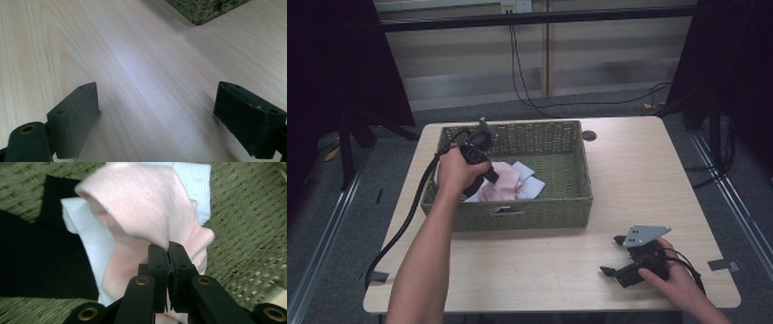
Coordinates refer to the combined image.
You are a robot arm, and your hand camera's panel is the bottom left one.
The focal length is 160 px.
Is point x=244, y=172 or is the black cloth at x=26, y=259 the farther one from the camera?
Farther: point x=244, y=172
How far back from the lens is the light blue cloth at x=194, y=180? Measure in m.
The camera is 0.188 m from the light blue cloth at x=194, y=180.
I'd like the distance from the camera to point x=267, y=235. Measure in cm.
Somewhere near 21.5 cm.
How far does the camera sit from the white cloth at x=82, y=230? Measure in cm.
About 15.2 cm.
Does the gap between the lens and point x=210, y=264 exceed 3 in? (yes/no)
Yes.
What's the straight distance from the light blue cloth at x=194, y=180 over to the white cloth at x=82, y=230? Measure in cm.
Roughly 13.5 cm.
